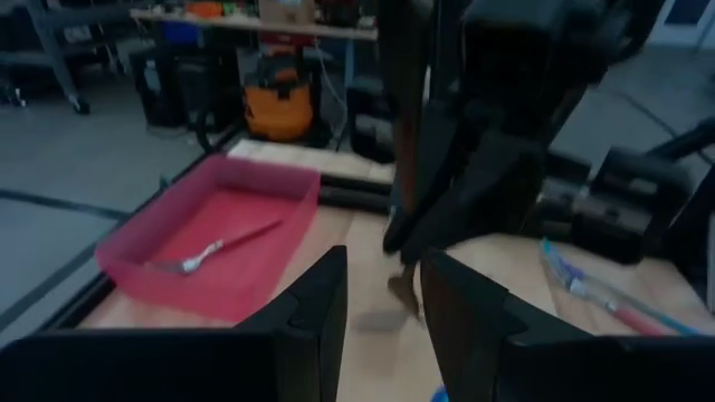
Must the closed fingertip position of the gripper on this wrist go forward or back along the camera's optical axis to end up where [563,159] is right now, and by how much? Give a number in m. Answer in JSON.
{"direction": "forward", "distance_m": 0.072}

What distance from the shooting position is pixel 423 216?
0.171 m

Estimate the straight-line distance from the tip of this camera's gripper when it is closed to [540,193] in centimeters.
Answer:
10.7

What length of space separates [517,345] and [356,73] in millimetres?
3021

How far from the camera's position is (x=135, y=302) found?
0.416 m

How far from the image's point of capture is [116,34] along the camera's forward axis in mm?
3392

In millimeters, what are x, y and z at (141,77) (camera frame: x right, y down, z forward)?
(-1559, -906, 2554)

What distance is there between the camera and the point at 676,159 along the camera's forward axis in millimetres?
444

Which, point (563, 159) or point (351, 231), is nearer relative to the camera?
point (563, 159)

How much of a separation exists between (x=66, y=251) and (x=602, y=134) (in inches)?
142.46

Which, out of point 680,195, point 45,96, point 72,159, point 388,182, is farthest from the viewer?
point 45,96

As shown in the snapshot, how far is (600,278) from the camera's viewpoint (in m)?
0.486

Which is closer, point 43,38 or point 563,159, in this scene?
point 563,159

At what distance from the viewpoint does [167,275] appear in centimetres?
37.3

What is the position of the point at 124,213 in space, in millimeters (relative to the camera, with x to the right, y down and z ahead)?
(-1233, 49, 1879)

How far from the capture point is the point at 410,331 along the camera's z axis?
40.5 cm

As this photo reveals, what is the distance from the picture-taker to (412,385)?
1.158 feet

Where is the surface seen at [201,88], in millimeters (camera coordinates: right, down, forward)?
(-1092, -800, 2482)

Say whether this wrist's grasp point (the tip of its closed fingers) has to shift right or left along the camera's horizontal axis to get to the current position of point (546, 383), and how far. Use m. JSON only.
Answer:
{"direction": "right", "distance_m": 0.016}

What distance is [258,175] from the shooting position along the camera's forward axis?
582mm

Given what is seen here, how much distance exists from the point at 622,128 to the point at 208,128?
331.9 centimetres

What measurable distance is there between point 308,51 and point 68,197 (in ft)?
6.611

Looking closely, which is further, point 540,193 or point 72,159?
point 72,159

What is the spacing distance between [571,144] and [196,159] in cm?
270.5

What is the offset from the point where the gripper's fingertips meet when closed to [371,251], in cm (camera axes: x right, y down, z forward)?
(0.6, 4.7, 39.8)

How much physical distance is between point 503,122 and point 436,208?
68 millimetres

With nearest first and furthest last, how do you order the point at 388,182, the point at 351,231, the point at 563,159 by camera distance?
the point at 563,159 → the point at 351,231 → the point at 388,182
